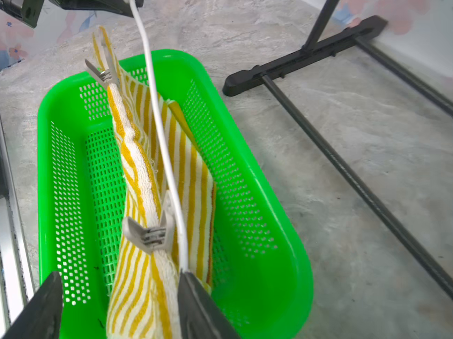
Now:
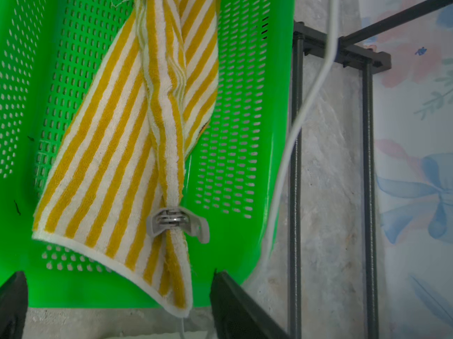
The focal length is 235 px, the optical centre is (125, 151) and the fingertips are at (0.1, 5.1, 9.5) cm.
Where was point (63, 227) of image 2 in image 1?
[119, 326]
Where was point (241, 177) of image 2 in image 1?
[254, 216]
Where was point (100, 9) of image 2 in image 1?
[112, 162]
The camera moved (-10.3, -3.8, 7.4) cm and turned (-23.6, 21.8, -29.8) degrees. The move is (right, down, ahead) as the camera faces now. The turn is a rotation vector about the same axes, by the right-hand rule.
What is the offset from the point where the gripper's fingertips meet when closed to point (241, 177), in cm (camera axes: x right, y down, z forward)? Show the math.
Same point in image 1: (254, 216)
Lens distortion: small
Without the rotation = (254, 216) rotated by (23.6, -21.8, 29.8) degrees = (134, 145)
Parallax in x = 134 - 241 = -107 px
Pixels from centre = 134 - 125 = 9 px
Depth = (focal length · move right - pixels from centre · move ahead) / parallax = (235 · (-10.3) - 9 · 7.4) / (-107) = (-2420.5 - 66.6) / (-107) = -2487.1 / (-107) = 23.2 cm
Right of the camera ≈ 11.6 cm
Down from the camera ≈ 2.3 cm
From the fingertips = (right, down, depth) - fingertips = (11.6, 2.3, 23.2) - (0.1, 5.1, 9.5) = (11.5, -2.8, 13.7) cm
Between the fingers? no
